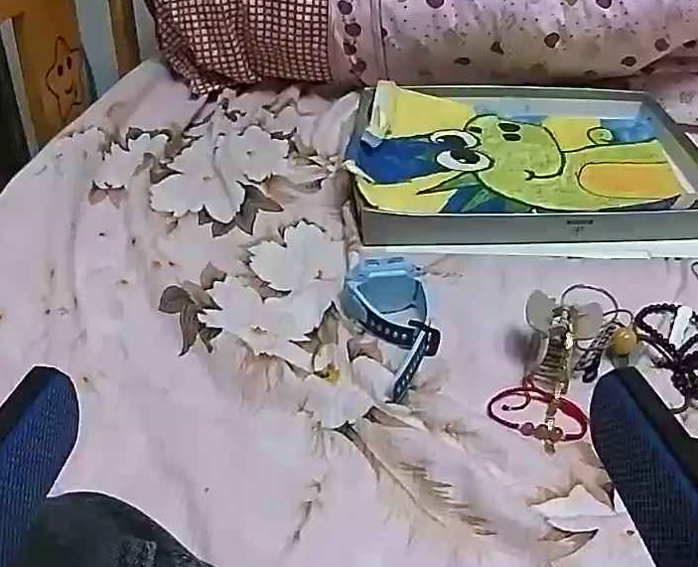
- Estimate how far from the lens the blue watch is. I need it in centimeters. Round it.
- 36 cm
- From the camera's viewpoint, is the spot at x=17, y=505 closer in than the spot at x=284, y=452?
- yes
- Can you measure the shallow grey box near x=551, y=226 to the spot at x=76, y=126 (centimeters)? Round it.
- 41 cm
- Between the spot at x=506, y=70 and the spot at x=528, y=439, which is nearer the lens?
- the spot at x=528, y=439
